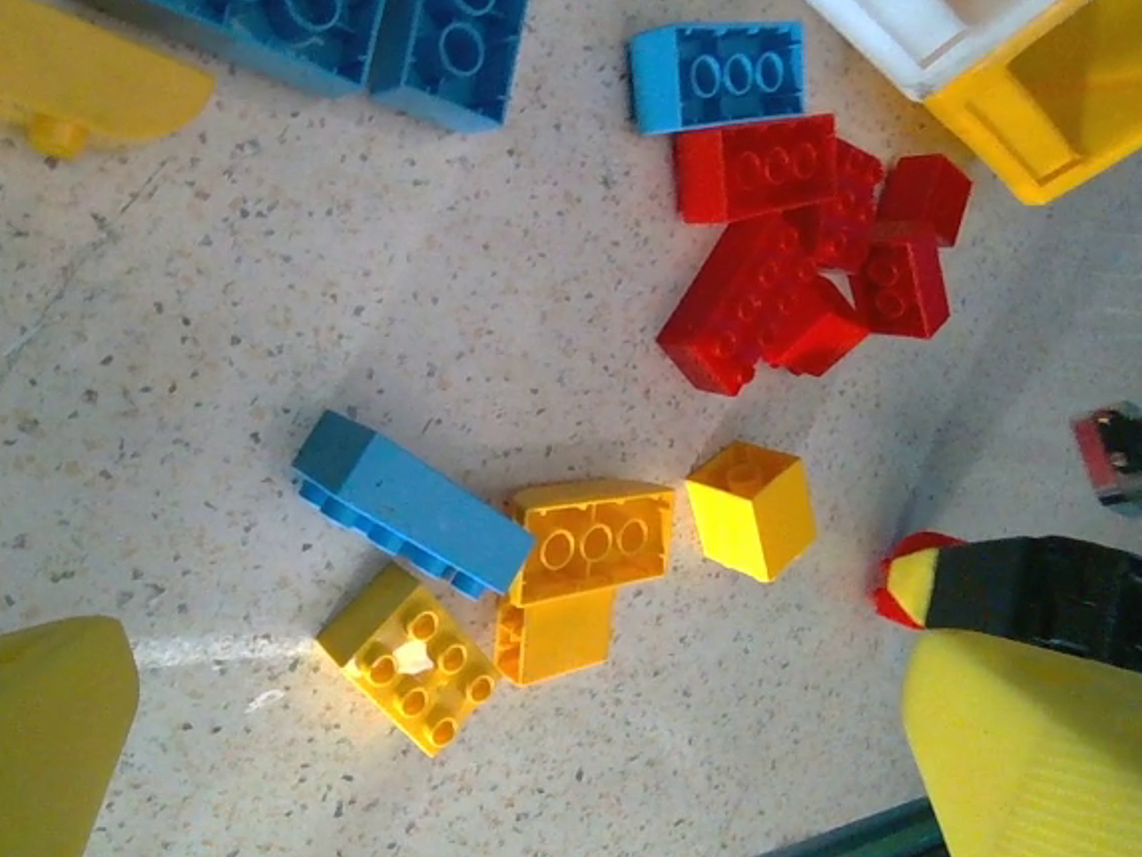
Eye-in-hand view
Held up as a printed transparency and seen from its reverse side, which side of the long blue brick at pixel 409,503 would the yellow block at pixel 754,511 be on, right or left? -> Left
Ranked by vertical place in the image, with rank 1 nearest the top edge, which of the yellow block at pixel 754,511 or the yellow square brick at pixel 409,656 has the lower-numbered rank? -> The yellow block
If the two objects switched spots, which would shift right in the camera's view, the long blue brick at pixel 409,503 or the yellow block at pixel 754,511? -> The long blue brick
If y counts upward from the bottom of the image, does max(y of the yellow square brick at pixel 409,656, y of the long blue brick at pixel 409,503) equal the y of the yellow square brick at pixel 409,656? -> No
